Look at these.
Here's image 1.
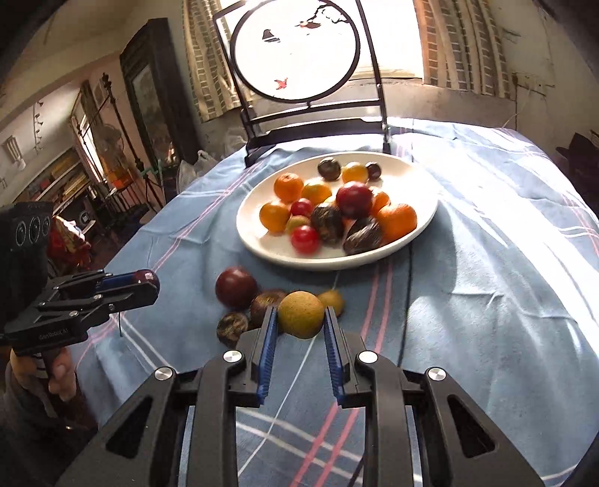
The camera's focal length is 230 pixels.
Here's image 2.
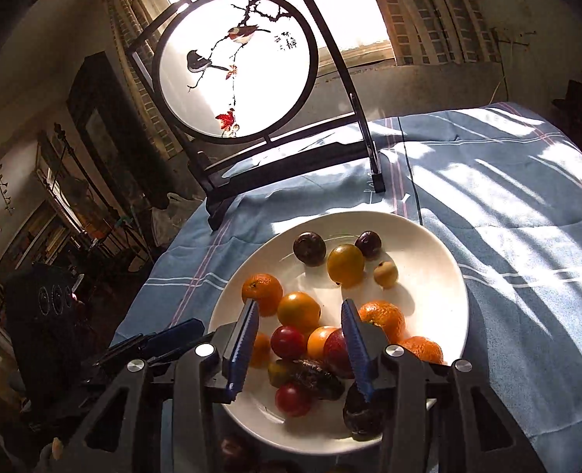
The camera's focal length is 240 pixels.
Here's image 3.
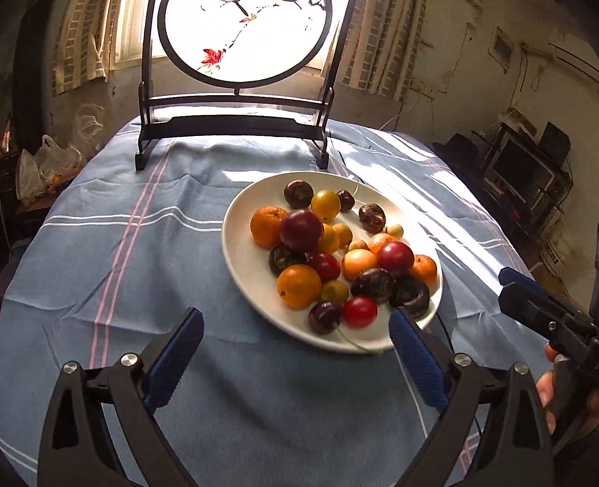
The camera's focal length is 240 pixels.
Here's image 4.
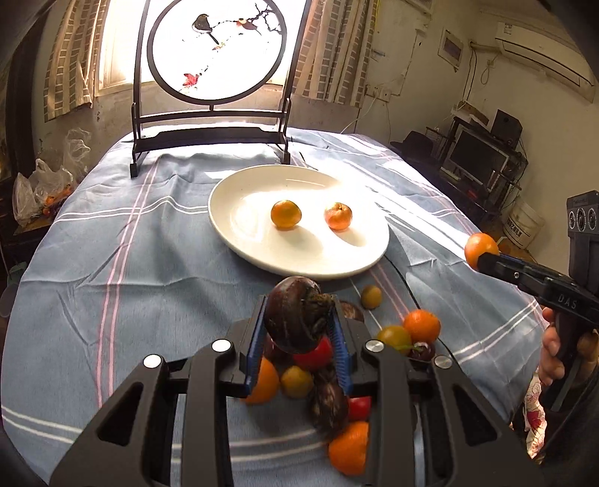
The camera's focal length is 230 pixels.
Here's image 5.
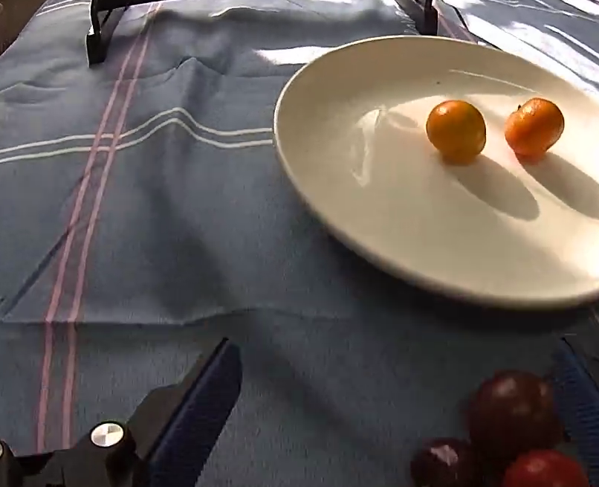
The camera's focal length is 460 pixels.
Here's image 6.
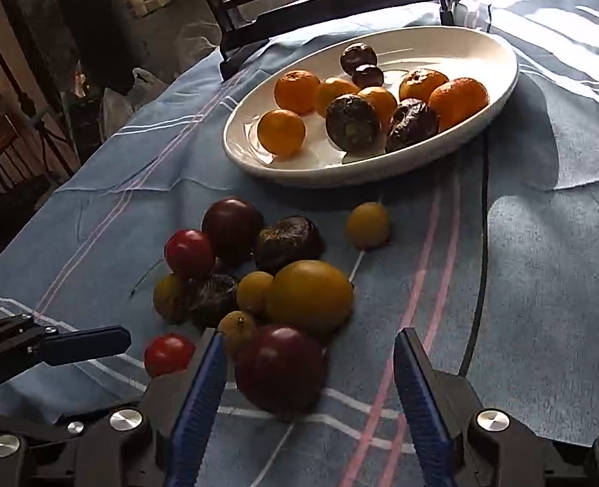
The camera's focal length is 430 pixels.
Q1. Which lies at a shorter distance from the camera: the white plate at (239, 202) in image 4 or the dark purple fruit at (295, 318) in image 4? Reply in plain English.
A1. The dark purple fruit is in front.

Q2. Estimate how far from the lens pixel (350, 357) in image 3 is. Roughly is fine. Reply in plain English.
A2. About 20 centimeters from the camera.

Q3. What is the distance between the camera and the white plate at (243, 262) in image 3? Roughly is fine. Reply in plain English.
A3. Roughly 22 centimeters.

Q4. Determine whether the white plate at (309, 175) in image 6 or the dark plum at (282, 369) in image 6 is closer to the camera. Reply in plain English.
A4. The dark plum is closer.

